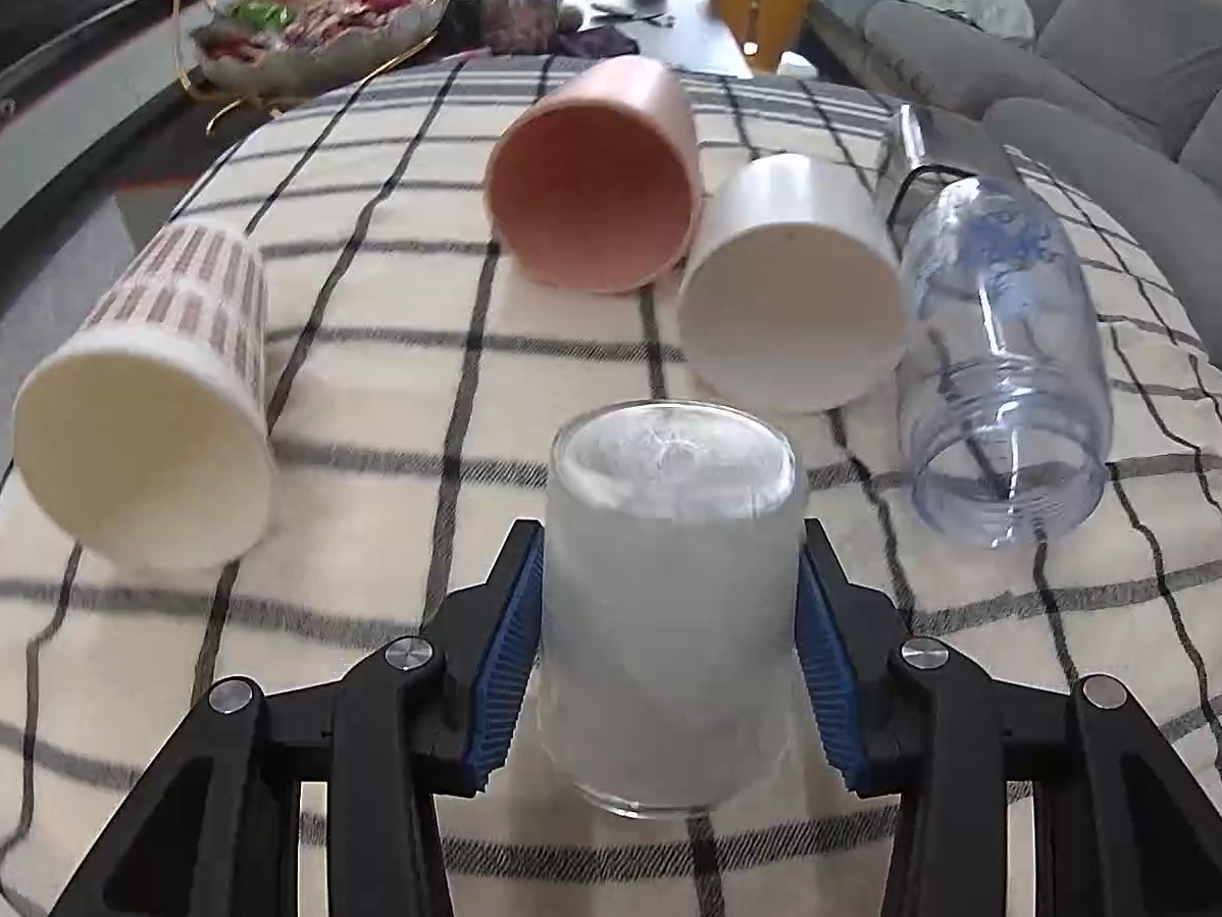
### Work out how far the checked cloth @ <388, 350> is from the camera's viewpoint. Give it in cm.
~19.1 cm.

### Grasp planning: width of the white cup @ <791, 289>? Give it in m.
~0.061 m.

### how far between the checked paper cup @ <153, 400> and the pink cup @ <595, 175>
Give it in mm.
~154 mm.

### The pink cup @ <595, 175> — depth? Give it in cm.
~20.5 cm.

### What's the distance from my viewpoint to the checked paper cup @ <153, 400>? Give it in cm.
~9.9 cm.

